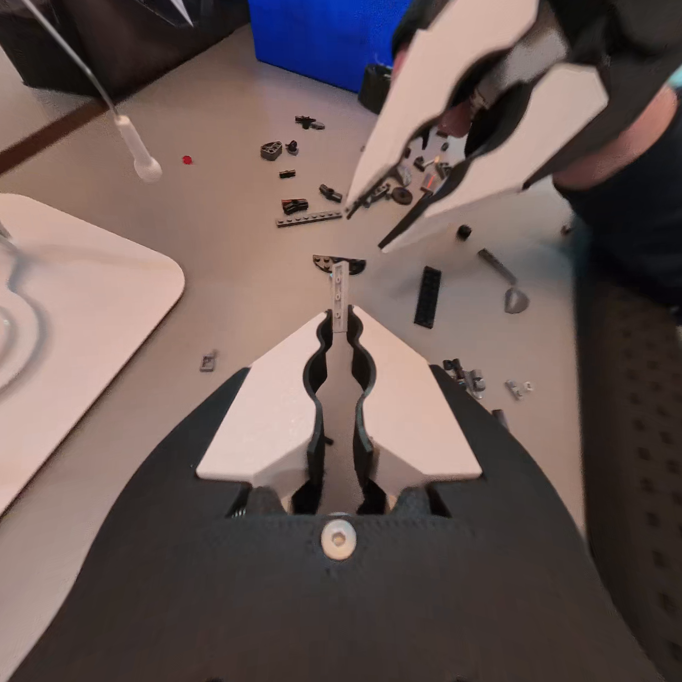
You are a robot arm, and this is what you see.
What's the depth to point 649,562? 173 millimetres
How far is point 622,611 from me, looking through this camera? 165 millimetres
What distance is point 379,18 from the camera at? 314 millimetres
Which one is farther, camera-wise: point 23,363 or point 402,434? point 23,363
distance camera point 361,268 252 millimetres
How far away from the viewer does point 655,163 sit? 201 millimetres
what is distance between point 649,562 and point 379,18 527 millimetres
